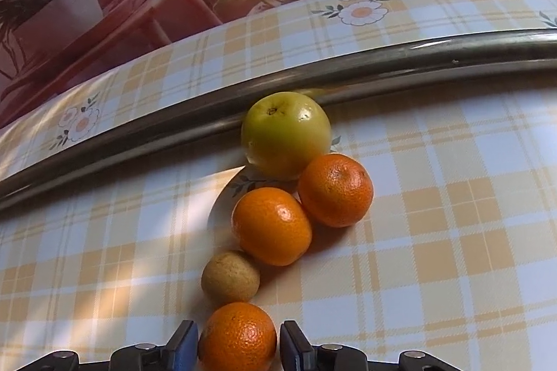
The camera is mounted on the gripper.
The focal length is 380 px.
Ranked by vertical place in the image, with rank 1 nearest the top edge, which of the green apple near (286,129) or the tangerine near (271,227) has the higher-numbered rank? the tangerine
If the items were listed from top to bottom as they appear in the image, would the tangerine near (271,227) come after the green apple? yes
